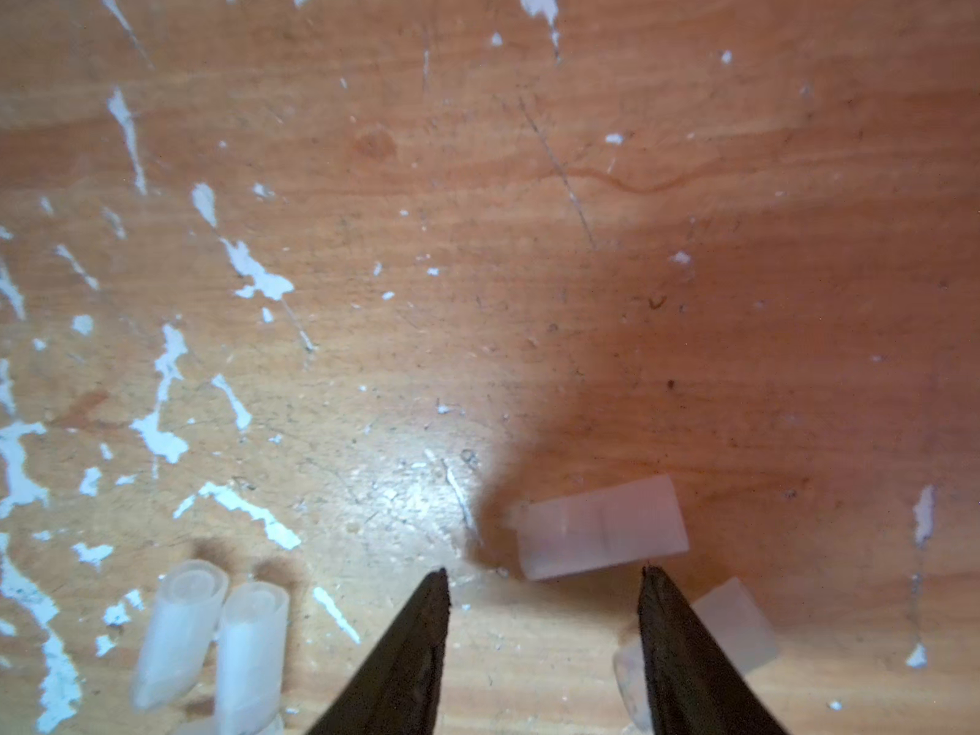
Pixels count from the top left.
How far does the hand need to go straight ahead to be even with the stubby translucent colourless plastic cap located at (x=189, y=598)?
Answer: 10 millimeters.
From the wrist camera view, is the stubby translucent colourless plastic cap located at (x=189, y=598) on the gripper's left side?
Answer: Yep.
